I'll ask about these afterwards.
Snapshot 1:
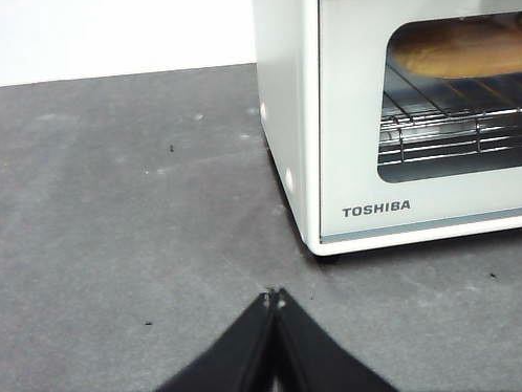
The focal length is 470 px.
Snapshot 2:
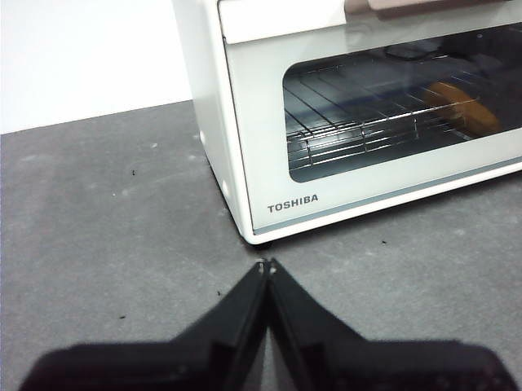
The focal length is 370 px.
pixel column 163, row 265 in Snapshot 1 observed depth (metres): 0.331
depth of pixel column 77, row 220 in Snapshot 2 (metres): 0.396
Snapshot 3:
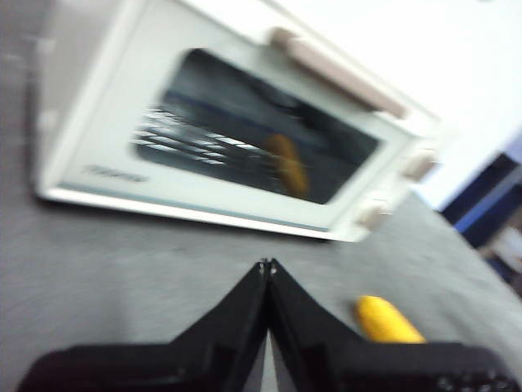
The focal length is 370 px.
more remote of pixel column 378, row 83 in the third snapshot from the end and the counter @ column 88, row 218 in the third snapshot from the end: counter @ column 88, row 218 in the third snapshot from the end
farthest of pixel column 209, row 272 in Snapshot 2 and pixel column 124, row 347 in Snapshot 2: pixel column 209, row 272 in Snapshot 2
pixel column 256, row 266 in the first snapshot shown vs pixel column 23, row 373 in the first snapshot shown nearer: pixel column 23, row 373 in the first snapshot shown
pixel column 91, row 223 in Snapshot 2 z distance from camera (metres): 0.387
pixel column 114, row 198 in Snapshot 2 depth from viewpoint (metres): 0.428
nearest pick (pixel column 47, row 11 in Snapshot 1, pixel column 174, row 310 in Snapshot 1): pixel column 174, row 310 in Snapshot 1
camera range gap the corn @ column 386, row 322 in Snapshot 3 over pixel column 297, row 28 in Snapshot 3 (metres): 0.137
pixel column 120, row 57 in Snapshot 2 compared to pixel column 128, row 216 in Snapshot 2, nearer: pixel column 128, row 216 in Snapshot 2
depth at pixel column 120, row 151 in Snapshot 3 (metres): 0.254
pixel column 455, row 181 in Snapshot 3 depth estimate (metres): 1.530
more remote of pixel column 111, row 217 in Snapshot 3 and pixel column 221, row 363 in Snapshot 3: pixel column 111, row 217 in Snapshot 3
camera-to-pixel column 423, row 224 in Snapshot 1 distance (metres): 0.289
